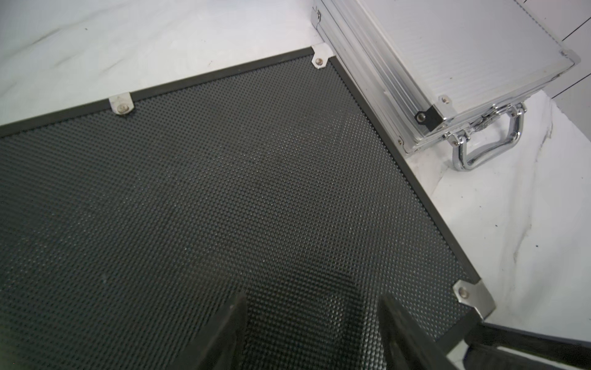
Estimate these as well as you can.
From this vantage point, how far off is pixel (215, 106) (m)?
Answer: about 0.149 m
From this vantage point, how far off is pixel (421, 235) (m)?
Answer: about 0.138 m
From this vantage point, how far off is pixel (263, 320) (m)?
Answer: about 0.107 m
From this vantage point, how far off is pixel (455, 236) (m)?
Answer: about 0.165 m
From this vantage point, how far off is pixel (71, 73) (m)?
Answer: about 0.165 m
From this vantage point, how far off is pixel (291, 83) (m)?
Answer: about 0.168 m
